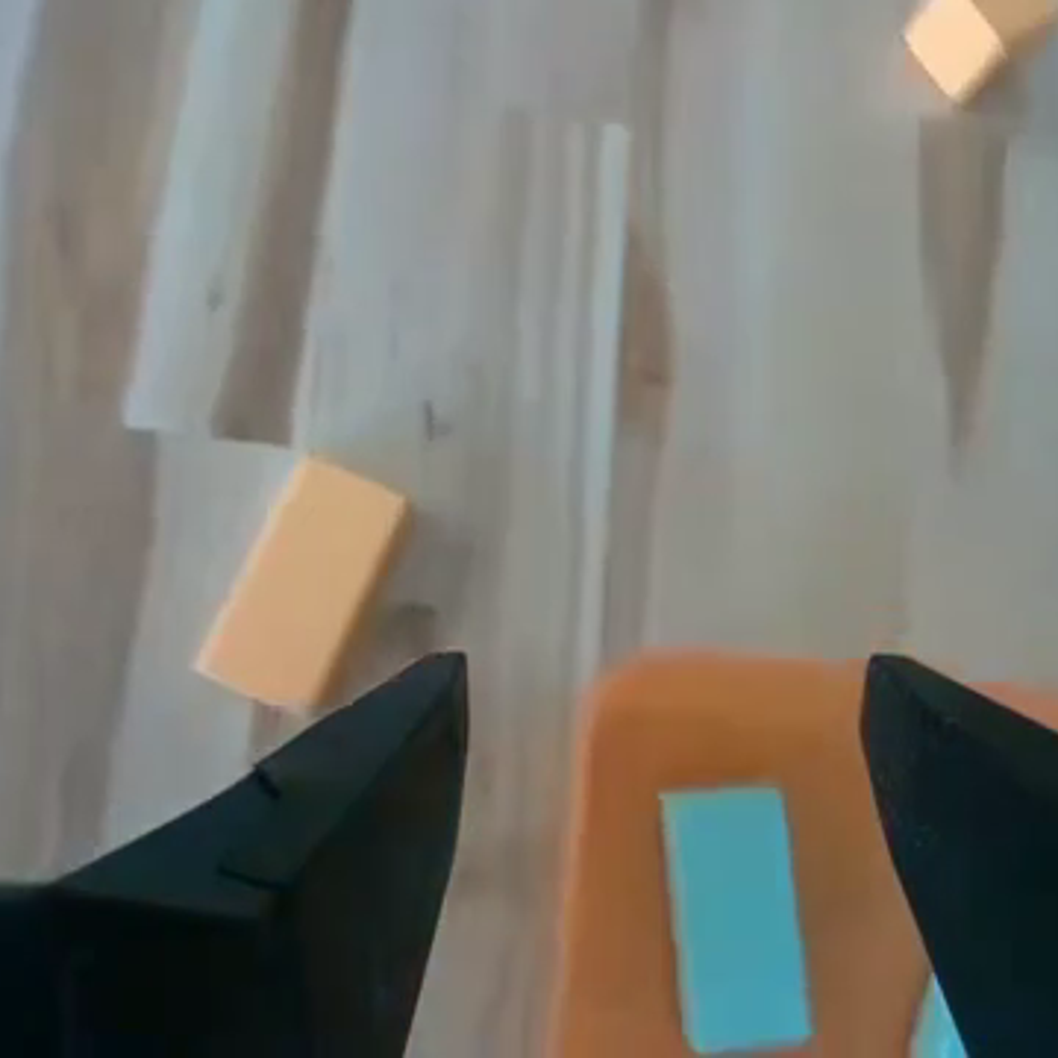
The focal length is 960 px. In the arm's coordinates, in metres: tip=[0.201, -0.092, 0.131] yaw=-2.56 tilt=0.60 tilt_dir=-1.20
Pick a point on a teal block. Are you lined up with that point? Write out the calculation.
Teal block: pixel (727, 836)
Going straight down, the gripper lands at: (555, 742)
Offset right in the image ≈ 0.042 m
Offset up in the image ≈ -0.023 m
Image right, in the arm's axes = (cos(yaw), sin(yaw)) = (cos(-2.56), sin(-2.56)) = (-0.836, -0.549)
Image up, in the arm's axes = (-sin(yaw), cos(yaw)) = (0.549, -0.836)
Move = offset right * image right + offset up * image up = 0.042 * (-0.836, -0.549) + (-0.023) * (0.549, -0.836) = (-0.048, -0.004) m
Goal = tip + move = (0.201, -0.092) + (-0.048, -0.004) = (0.153, -0.096) m
Distance to move = sqrt((-0.048)^2 + (-0.004)^2) = 0.048 m
Lined up (within 0.02 m)? 0.048 >= 0.02, so no
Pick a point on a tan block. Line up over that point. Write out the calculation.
Tan block: pixel (304, 589)
Going straight down, the gripper lands at: (555, 742)
Offset right in the image ≈ -0.065 m
Offset up in the image ≈ 0.037 m
Image right, in the arm's axes = (cos(yaw), sin(yaw)) = (cos(-2.56), sin(-2.56)) = (-0.836, -0.549)
Image up, in the arm's axes = (-sin(yaw), cos(yaw)) = (0.549, -0.836)
Move = offset right * image right + offset up * image up = -0.065 * (-0.836, -0.549) + 0.037 * (0.549, -0.836) = (0.075, 0.005) m
Goal = tip + move = (0.201, -0.092) + (0.075, 0.005) = (0.276, -0.087) m
Distance to move = sqrt(0.075^2 + 0.005^2) = 0.075 m
Lined up before the move (within 0.02 m)? 0.075 >= 0.02, so no
